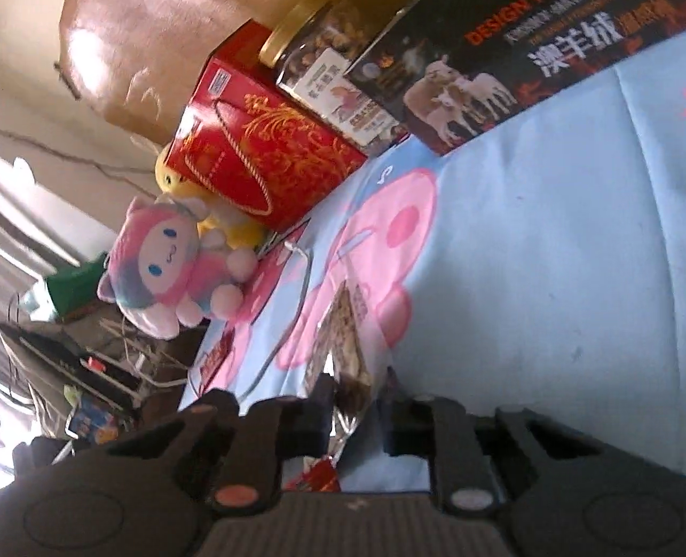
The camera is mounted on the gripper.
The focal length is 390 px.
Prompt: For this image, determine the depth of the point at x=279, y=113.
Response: About 369 millimeters.

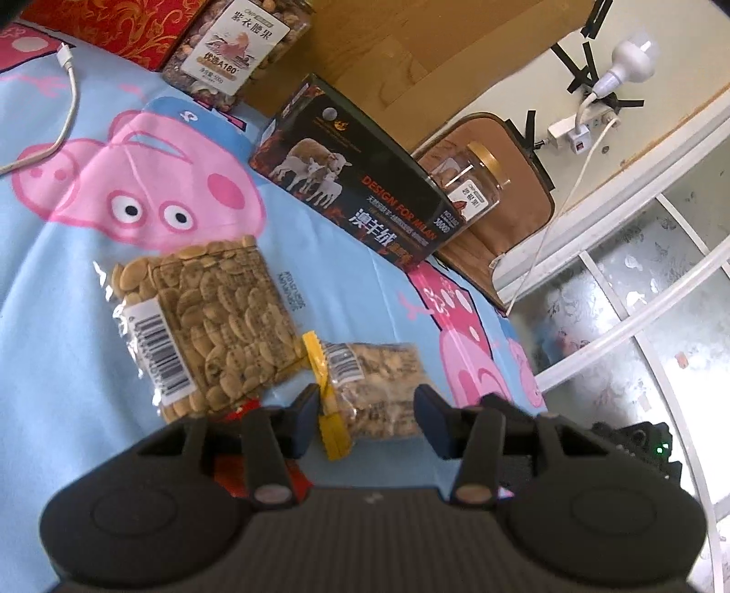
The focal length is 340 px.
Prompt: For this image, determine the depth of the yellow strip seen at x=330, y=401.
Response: About 141 millimeters.

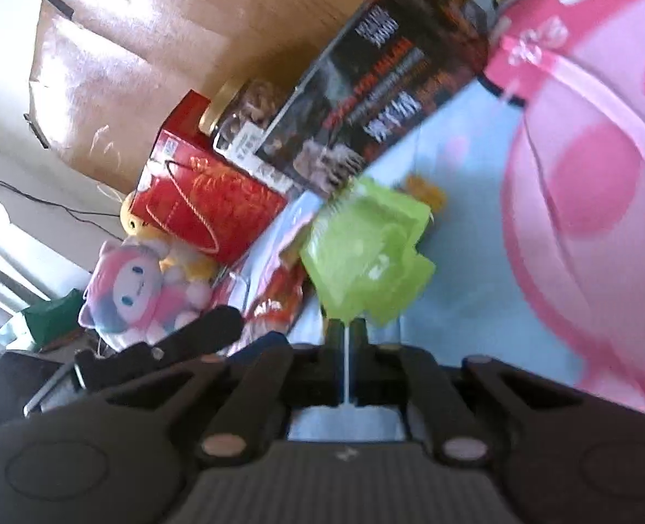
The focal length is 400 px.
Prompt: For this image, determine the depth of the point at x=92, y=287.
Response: About 566 millimeters.

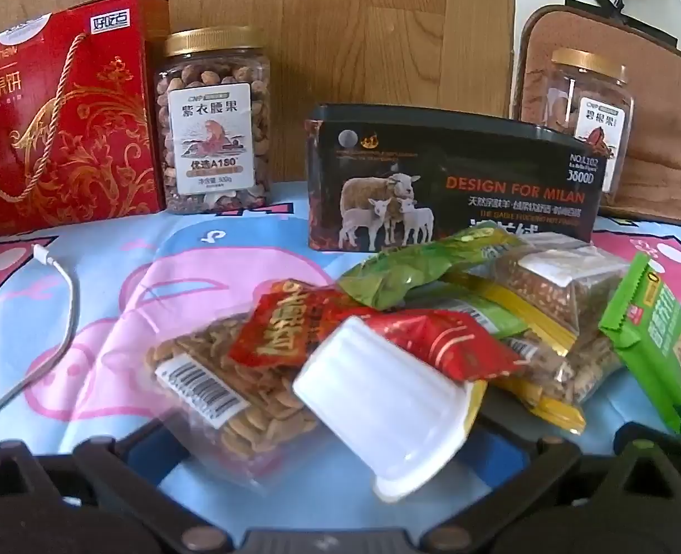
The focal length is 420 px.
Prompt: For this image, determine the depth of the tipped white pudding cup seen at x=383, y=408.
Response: About 105 millimeters.

